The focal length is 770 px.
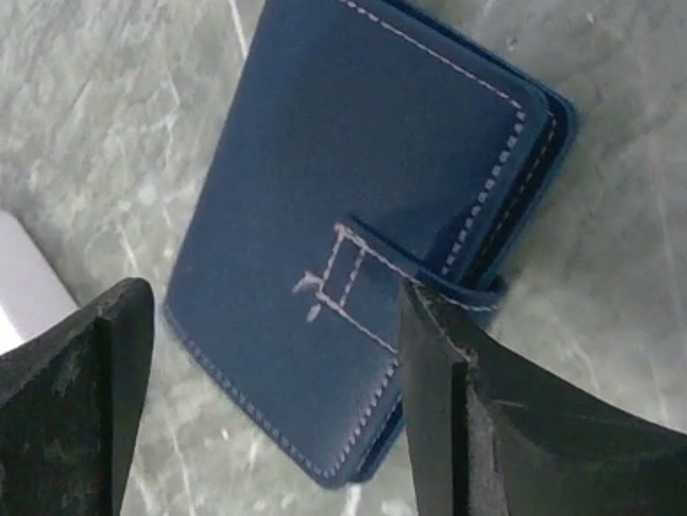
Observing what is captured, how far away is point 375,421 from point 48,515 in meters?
0.09

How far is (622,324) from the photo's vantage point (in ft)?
0.49

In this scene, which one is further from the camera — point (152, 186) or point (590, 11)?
point (152, 186)

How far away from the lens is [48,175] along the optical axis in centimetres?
27.0

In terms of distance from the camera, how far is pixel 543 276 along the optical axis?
159mm

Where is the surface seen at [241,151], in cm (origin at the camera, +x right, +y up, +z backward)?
(-2.4, 2.5, -17.7)

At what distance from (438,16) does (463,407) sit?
0.10 m

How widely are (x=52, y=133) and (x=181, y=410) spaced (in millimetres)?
107

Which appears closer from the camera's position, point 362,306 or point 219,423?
point 362,306

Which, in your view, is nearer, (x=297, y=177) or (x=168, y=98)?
(x=297, y=177)

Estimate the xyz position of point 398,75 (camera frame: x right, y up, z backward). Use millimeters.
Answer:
(10, 36, -148)

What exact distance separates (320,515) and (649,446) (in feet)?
0.51

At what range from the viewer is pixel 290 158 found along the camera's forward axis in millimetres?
168

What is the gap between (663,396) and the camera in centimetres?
14.9

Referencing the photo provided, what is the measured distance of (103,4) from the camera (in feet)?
0.76

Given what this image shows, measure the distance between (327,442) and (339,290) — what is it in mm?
37

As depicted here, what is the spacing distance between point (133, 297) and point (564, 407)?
0.273 feet

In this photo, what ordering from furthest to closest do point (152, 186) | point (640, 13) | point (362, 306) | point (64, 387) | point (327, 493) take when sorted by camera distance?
point (152, 186) > point (327, 493) > point (362, 306) > point (640, 13) > point (64, 387)

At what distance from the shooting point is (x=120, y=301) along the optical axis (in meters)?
0.14

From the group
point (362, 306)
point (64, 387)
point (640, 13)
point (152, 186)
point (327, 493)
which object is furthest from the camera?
point (152, 186)

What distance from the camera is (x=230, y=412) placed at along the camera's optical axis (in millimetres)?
230

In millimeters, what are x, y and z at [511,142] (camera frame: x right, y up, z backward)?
(30, 21, -137)

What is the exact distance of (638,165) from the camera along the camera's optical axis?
0.466ft
